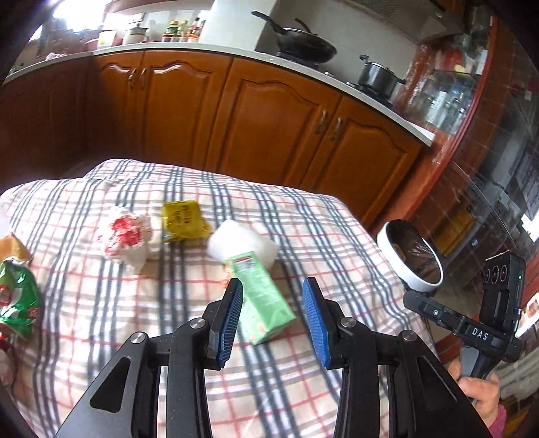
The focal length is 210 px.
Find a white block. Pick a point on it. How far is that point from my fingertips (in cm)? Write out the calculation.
Where the fingertips would meet: pixel (271, 285), depth: about 13.1 cm
White block: pixel (241, 244), depth: about 26.8 cm
Forward = object depth - fingertip depth = 26.8 - 13.1 = 13.7 cm
Right of the fingertips: about -3.8 cm
Down from the fingertips: about -1.7 cm
Distance = sqrt(forward^2 + right^2 + down^2) = sqrt(13.7^2 + (-3.8)^2 + (-1.7)^2) = 14.3 cm
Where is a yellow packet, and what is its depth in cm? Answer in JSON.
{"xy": [182, 221], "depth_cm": 24.4}
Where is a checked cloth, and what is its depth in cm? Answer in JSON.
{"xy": [101, 303], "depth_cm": 16.8}
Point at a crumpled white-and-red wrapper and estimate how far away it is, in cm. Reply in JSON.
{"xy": [126, 238], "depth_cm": 18.6}
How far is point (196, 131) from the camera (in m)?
0.880
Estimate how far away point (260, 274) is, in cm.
20.2
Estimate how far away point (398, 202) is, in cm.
97.0
